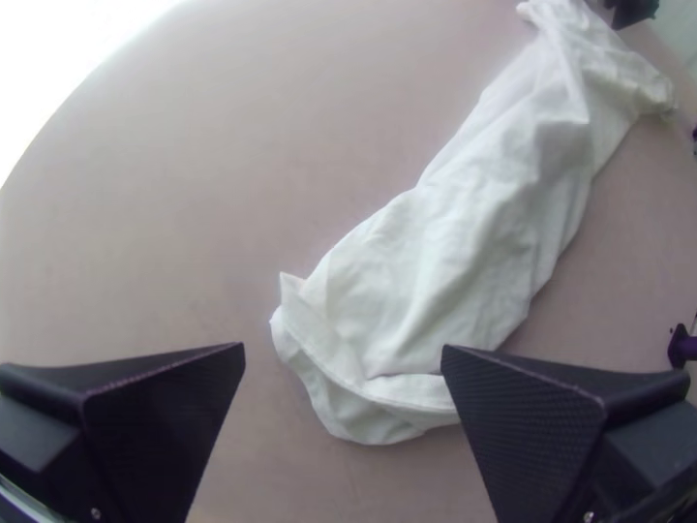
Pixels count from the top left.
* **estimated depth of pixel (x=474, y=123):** 251 millimeters
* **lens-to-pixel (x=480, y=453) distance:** 79 millimeters
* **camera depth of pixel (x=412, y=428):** 200 millimeters
